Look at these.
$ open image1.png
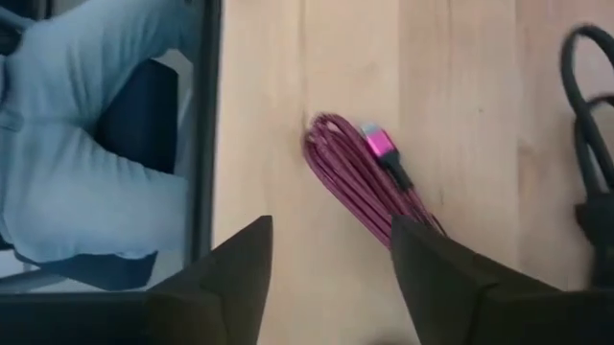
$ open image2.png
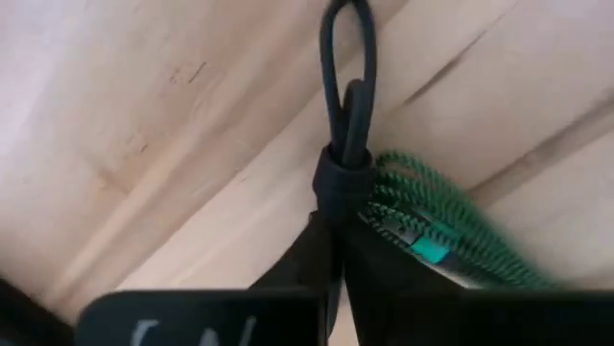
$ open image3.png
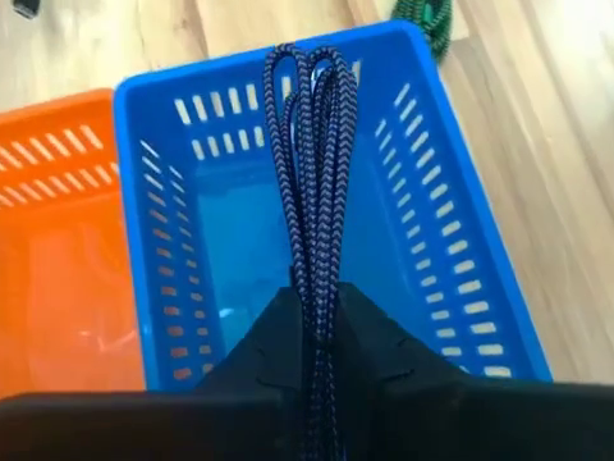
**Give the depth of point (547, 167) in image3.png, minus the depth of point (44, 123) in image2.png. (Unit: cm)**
8.7 cm

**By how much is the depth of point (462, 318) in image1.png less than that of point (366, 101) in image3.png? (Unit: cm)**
11.3 cm

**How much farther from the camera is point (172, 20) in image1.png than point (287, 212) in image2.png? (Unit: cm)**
45.1 cm

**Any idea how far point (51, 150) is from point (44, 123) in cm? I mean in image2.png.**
Approx. 1.0 cm

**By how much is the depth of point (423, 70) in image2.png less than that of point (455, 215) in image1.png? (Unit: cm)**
4.0 cm

